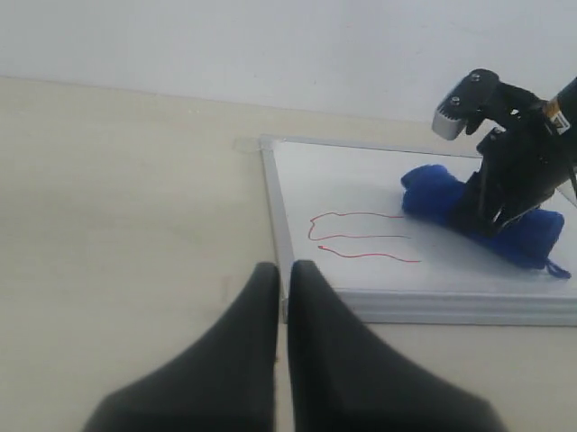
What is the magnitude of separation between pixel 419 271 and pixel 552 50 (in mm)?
501

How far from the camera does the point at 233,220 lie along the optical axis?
43.8 cm

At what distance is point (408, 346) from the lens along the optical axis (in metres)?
0.332

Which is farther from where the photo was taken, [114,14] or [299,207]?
[114,14]

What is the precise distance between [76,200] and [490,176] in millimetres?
389

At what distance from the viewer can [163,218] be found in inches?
16.81

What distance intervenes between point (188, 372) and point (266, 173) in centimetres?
45.5

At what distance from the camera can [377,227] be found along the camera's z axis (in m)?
0.455

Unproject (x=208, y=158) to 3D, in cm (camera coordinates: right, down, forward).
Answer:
(-9.4, -4.5, 53.3)

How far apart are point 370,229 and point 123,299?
0.241 metres

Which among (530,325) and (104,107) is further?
(104,107)

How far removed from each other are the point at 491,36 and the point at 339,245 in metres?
0.453

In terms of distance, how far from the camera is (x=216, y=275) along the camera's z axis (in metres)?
0.373

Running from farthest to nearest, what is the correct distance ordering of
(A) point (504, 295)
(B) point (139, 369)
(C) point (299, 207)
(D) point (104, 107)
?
(D) point (104, 107)
(C) point (299, 207)
(A) point (504, 295)
(B) point (139, 369)

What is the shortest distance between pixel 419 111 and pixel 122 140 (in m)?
0.469

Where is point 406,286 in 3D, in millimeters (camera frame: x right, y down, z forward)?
(101, 77, 379)

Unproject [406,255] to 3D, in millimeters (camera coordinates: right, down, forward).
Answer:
(112, 56, 419)

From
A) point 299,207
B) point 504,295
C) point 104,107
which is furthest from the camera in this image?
point 104,107

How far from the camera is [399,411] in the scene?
0.053 metres

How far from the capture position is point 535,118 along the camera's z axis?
1.204ft

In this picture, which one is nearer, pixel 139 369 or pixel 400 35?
pixel 139 369

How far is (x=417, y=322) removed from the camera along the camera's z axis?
35.2cm

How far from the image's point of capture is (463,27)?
2.143ft
